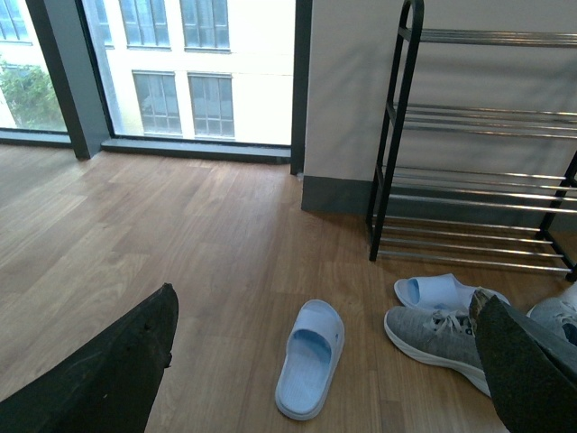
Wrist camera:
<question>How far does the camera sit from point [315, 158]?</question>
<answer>1020 millimetres.</answer>
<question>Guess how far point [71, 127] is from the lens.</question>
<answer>1390 millimetres.</answer>
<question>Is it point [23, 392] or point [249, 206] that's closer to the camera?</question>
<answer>Point [23, 392].</answer>
